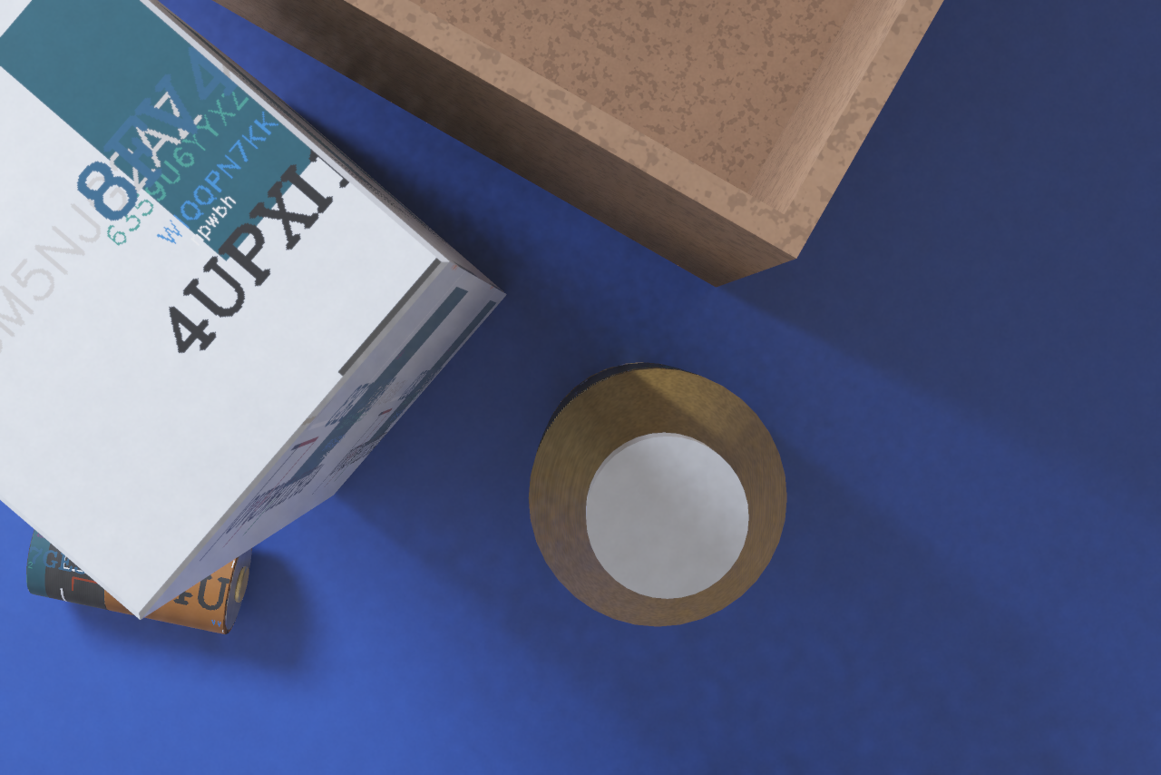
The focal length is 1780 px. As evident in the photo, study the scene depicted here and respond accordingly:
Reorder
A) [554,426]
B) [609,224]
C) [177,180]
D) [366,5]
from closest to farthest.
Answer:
[177,180] < [366,5] < [554,426] < [609,224]

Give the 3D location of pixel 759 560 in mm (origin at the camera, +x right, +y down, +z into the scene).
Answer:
(37, 35, 363)

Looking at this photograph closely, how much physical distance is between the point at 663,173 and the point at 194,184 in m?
0.08

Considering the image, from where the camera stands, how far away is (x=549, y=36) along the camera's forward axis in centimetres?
45.3

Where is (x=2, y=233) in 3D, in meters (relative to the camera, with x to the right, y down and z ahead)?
(-0.083, -0.022, 0.255)

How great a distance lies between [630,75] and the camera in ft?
1.49

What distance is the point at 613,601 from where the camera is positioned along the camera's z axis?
360mm

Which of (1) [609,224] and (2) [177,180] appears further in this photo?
(1) [609,224]

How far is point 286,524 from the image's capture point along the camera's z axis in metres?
0.38

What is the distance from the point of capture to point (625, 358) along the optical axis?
0.46 metres

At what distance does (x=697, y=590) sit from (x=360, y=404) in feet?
0.23

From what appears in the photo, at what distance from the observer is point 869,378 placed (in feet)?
1.50

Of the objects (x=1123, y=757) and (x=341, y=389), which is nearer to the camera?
(x=341, y=389)

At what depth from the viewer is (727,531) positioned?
328mm

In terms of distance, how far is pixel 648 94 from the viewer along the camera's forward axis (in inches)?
17.86
